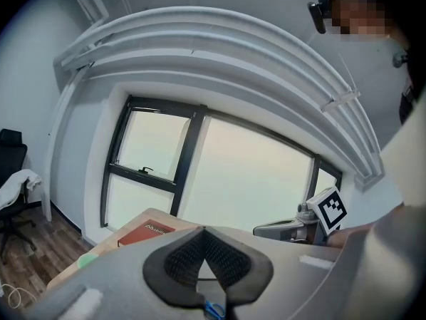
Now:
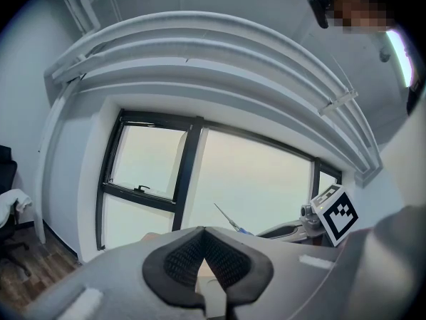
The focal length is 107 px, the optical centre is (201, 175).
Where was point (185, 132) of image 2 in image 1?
[189, 119]
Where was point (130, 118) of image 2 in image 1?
[137, 104]
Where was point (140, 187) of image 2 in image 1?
[144, 169]
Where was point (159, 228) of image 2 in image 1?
[160, 207]
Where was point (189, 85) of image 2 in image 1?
[194, 75]
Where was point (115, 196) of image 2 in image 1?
[121, 176]
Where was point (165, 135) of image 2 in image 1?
[170, 121]
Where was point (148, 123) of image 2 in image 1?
[154, 109]
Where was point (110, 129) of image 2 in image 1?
[118, 114]
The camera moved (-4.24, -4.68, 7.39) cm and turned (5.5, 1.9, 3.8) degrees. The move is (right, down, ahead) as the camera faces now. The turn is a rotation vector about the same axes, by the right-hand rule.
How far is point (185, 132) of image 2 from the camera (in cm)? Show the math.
Match in image 1: (189, 119)
Lens distortion: small
Without the rotation = (189, 119) rotated by (-5.5, -1.9, -3.8) degrees = (183, 132)
Parallax in x = 183 - 185 = -2 px, too small to triangulate
Depth by eye ≈ 101.2 cm
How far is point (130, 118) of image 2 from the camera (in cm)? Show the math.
Match in image 1: (137, 104)
Lens distortion: too large to triangulate
Depth by eye ≈ 96.0 cm
